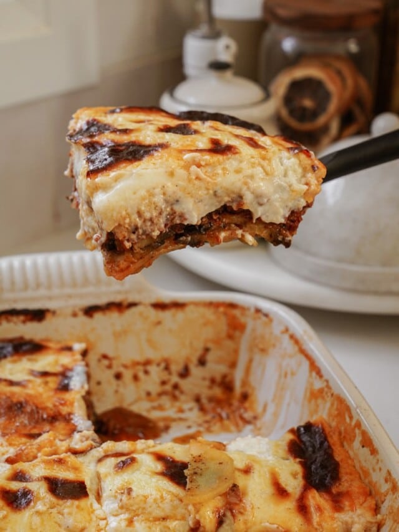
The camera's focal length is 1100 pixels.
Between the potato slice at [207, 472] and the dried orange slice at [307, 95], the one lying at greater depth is the dried orange slice.
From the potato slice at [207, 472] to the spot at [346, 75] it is 39.6 cm.
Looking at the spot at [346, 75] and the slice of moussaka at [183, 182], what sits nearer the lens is the slice of moussaka at [183, 182].
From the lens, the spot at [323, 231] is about 66.9 cm away.
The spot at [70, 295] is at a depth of 63.3 cm.
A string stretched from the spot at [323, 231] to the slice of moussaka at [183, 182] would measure 20.8 cm.
